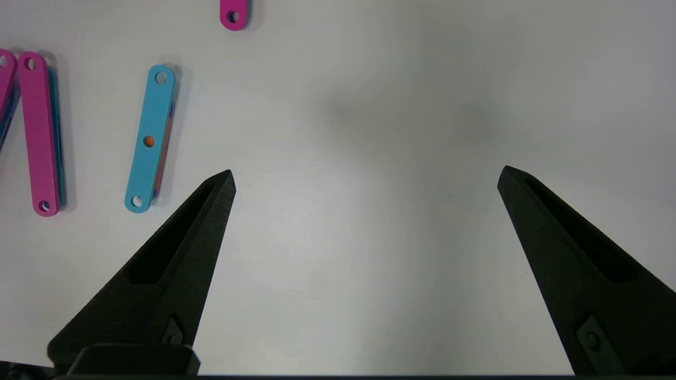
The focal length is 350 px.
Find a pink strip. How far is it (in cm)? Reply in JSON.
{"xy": [34, 82], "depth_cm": 26.4}
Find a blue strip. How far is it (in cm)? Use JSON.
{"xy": [156, 112], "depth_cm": 26.8}
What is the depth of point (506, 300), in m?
0.301
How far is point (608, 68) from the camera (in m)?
0.271
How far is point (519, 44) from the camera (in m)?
0.269
